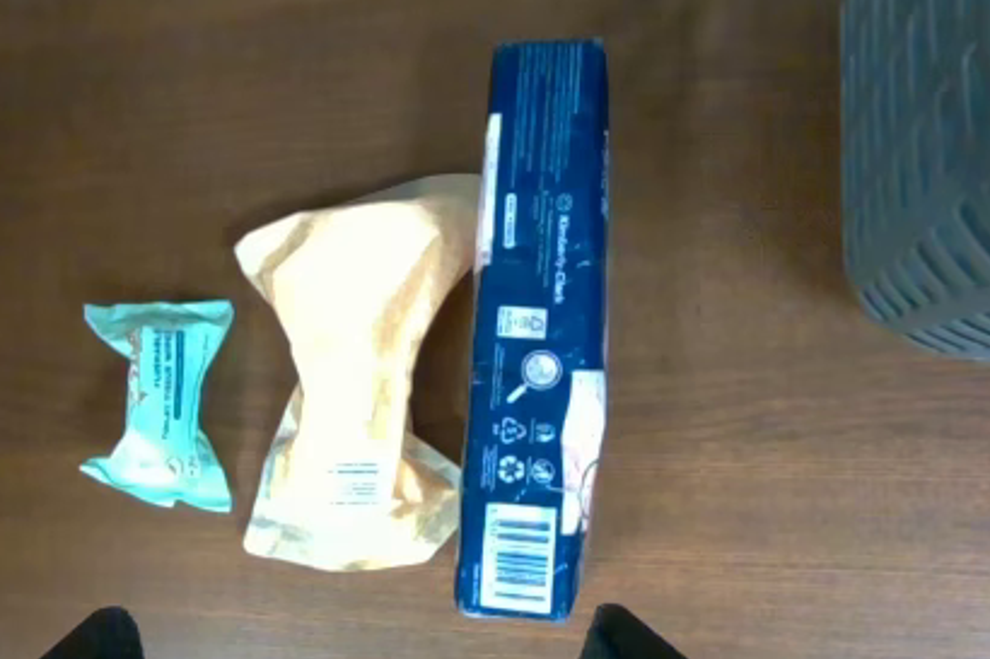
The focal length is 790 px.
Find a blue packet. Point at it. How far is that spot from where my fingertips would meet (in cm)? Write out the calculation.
Where the fingertips would meet: at (387, 651), depth ≈ 9.5 cm
Blue packet: at (162, 467), depth ≈ 43.0 cm
Forward = object depth - fingertip depth = 43.0 - 9.5 = 33.5 cm
Right of the fingertips ≈ -12.6 cm
Down from the fingertips ≈ 1.7 cm
Distance = √(forward² + right² + down²) = √(33.5² + (-12.6)² + 1.7²) = 35.8 cm
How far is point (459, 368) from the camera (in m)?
0.434
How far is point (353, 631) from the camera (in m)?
0.433
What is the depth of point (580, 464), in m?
0.350
